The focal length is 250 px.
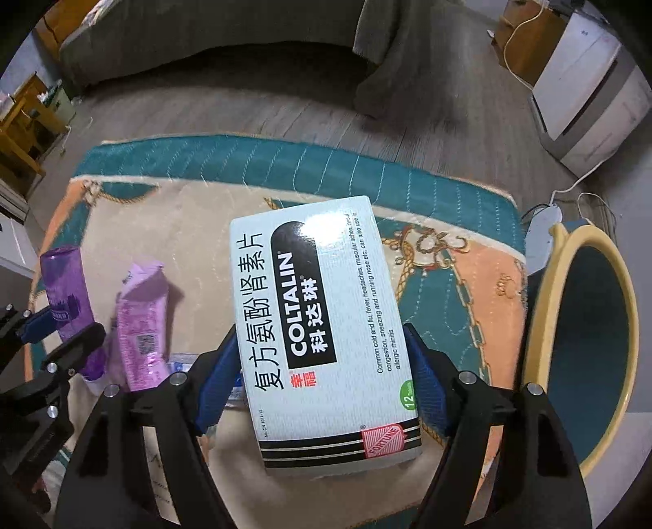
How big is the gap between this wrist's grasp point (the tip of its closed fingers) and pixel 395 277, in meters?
0.055

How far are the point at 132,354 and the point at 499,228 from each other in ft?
0.900

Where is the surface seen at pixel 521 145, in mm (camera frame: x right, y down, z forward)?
(594, -361, 504)

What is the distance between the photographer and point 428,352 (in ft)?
0.294

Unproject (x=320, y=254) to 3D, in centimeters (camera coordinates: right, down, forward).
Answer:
(-0.1, -0.5, 10.9)

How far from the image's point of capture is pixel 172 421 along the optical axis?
0.171ft

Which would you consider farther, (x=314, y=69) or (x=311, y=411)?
(x=314, y=69)

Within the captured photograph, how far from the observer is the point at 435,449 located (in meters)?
0.113

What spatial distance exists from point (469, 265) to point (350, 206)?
0.306 feet

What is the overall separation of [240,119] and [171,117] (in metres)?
0.246

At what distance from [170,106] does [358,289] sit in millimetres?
822

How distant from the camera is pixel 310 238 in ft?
0.364

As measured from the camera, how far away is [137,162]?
0.582 ft

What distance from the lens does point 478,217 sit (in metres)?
0.154

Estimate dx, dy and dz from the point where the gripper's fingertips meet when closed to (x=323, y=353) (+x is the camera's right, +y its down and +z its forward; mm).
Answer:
(-1, -2, -34)

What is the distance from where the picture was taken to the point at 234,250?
11.2cm

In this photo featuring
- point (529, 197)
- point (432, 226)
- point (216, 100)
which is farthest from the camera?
point (216, 100)

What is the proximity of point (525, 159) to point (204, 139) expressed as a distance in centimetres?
77.2

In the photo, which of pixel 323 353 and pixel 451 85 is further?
pixel 451 85

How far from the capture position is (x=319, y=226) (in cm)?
11.3

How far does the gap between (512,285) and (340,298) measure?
5.29 inches

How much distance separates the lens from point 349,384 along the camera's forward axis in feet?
0.300

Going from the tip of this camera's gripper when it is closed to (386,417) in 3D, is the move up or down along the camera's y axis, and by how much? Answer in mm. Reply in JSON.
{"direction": "down", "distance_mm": 25}

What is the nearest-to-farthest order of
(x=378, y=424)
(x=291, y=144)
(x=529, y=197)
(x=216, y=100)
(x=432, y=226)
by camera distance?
(x=378, y=424) < (x=432, y=226) < (x=291, y=144) < (x=529, y=197) < (x=216, y=100)

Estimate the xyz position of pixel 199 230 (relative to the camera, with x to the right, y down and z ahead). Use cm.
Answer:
(-8.8, -2.5, 16.3)

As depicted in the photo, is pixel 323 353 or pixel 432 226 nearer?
pixel 323 353

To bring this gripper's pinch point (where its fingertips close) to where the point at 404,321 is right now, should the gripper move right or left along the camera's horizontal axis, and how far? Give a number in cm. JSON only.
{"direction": "right", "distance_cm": 4.7}
